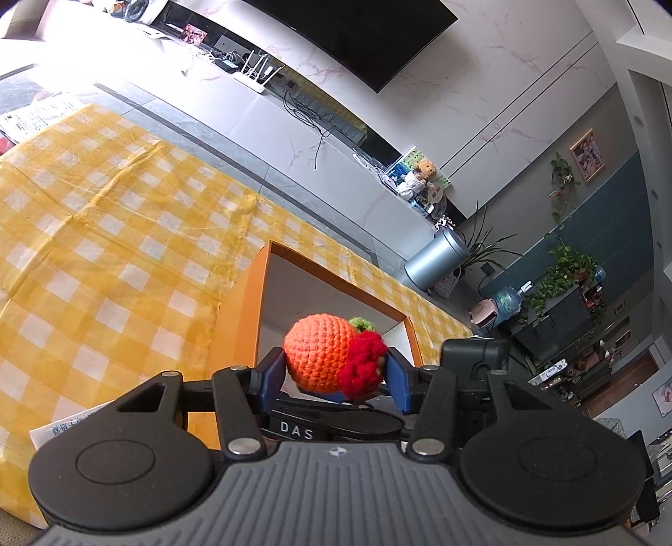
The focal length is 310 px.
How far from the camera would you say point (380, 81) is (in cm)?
146.7

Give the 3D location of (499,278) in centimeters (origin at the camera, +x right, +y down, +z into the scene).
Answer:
(153.2, -3.0, 268.0)

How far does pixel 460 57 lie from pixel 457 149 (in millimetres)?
642

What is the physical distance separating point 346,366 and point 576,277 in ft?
10.59

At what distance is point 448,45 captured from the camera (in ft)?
4.53

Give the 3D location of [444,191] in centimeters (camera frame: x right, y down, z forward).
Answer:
(76.2, -64.1, 206.4)

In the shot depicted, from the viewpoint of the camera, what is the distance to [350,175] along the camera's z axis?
1724mm

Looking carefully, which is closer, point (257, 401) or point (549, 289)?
point (257, 401)

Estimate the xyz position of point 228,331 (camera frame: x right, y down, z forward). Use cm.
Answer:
(-9.9, 4.5, 27.0)

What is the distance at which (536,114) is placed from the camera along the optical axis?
5.401 ft

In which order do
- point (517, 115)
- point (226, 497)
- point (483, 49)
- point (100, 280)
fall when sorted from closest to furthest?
point (226, 497) → point (100, 280) → point (483, 49) → point (517, 115)

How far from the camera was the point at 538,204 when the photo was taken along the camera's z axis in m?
2.16

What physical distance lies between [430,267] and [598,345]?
438.6cm

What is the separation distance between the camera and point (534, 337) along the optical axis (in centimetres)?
282.9

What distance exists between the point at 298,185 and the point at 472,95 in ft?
4.12

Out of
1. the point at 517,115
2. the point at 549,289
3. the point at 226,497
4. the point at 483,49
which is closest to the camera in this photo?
the point at 226,497

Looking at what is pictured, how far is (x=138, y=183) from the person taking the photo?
35.8cm

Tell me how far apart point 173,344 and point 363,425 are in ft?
0.69

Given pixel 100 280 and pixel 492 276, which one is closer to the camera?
pixel 100 280

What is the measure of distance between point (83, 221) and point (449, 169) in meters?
2.12

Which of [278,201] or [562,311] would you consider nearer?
[278,201]

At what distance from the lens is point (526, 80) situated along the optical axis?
4.855ft

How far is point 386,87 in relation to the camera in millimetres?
1582
